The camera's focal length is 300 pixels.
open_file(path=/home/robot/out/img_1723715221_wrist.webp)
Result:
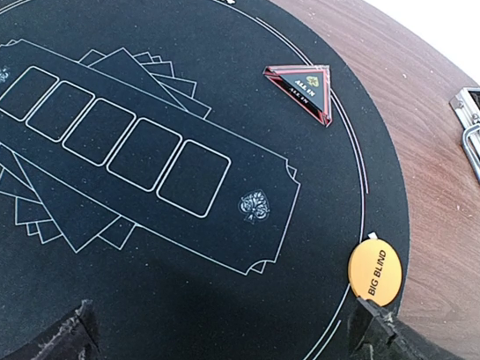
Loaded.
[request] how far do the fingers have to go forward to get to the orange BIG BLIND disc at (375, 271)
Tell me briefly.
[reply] Approx. 7.2 centimetres.
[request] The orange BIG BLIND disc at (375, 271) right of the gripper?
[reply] yes
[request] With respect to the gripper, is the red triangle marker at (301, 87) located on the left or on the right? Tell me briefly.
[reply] From what I can see, right.
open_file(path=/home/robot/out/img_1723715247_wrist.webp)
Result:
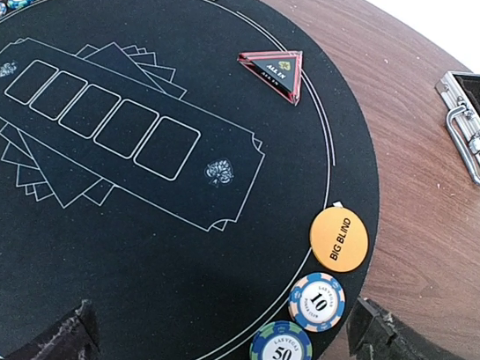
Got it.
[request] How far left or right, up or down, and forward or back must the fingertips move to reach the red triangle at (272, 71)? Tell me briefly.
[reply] Go 4.4 centimetres to the right, 6.0 centimetres up and 21.0 centimetres forward.
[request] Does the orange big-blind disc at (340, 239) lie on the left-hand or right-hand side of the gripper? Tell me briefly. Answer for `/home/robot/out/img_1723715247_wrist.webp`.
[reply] Right, that's it.
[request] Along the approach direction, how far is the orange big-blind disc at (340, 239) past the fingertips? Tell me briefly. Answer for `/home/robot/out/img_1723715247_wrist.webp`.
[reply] Approximately 9.9 centimetres.
